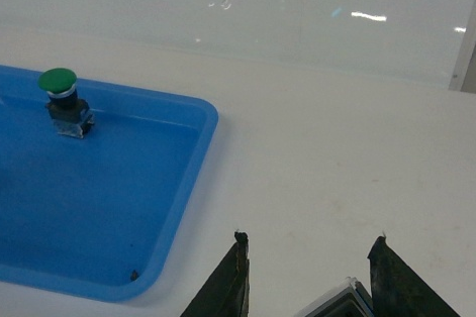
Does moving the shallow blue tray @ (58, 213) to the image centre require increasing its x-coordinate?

yes

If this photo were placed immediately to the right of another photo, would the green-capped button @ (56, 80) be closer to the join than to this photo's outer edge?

yes

